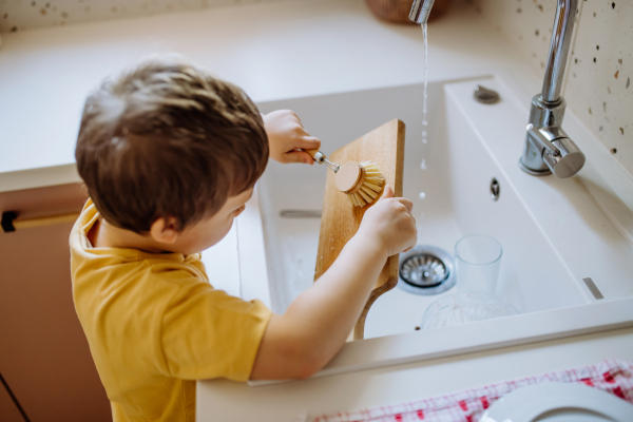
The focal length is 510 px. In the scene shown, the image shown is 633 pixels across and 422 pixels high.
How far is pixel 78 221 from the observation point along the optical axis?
0.69 metres

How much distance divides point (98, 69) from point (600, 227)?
1.07 m

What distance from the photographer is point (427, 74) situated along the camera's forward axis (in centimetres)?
105

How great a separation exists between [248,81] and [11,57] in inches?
24.8

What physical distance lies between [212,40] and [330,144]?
415mm

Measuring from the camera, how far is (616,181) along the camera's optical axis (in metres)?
0.76

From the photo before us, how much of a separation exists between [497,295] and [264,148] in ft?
1.71

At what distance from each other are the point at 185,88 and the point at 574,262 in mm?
534

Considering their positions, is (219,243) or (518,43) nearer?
(219,243)

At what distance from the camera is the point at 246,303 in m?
0.56

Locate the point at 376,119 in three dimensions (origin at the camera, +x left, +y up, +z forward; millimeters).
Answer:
(-127, 194, 1082)

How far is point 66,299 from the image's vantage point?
113 centimetres

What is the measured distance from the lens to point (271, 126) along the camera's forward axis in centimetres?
81

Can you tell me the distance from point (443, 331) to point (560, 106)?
0.41m

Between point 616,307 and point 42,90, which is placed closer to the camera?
point 616,307

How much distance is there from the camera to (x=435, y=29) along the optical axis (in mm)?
1226

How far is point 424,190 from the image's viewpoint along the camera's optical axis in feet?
3.59

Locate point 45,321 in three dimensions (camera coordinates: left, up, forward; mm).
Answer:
(614, -250, 1155)

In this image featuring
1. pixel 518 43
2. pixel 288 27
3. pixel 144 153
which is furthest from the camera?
pixel 288 27

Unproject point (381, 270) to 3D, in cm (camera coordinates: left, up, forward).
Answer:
(-8, -7, 64)

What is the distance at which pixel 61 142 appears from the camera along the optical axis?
3.14ft

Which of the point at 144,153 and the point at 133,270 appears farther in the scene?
the point at 133,270

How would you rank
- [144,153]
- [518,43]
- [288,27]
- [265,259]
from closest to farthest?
1. [144,153]
2. [265,259]
3. [518,43]
4. [288,27]
